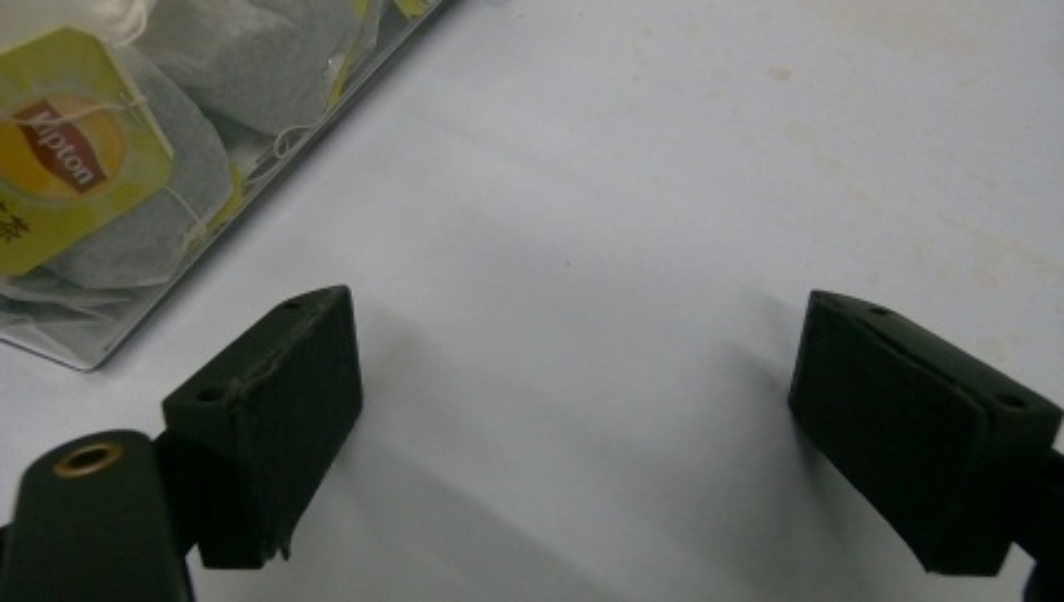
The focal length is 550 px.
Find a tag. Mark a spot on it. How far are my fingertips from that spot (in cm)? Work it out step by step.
Where the fingertips would meet: pixel (574, 332), depth ≈ 11.2 cm
Tag: pixel (86, 156), depth ≈ 8.1 cm
Forward = object depth - fingertip depth = 8.1 - 11.2 = -3.1 cm
Right of the fingertips ≈ -7.5 cm
Down from the fingertips ≈ -2.8 cm
Straight-line distance = sqrt(forward^2 + right^2 + down^2) = sqrt((-3.1)^2 + (-7.5)^2 + (-2.8)^2) = 8.6 cm
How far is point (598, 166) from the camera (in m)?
0.127
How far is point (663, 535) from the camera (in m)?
0.093
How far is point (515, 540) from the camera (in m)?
0.092
